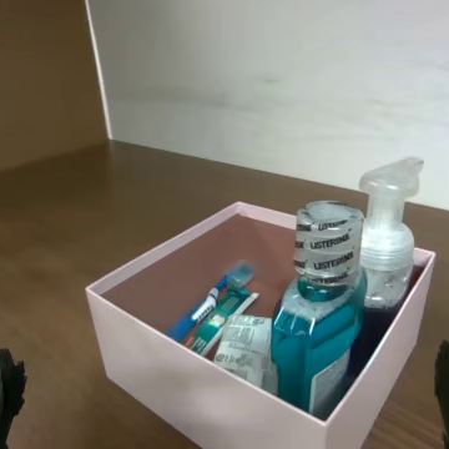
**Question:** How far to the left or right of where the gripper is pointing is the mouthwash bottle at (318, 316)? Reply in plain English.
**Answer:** The lateral move that lines the hand up with the mouthwash bottle at (318, 316) is 5.1 centimetres right.

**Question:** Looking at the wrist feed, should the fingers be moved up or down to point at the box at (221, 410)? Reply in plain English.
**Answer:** As shown by the wrist cam, the gripper reaches the box at (221, 410) in aim by moving down.

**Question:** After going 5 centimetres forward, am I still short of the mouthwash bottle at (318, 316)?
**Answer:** yes

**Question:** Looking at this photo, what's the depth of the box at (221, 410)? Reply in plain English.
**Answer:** In camera coordinates, the box at (221, 410) has a depth of 23.7 centimetres.

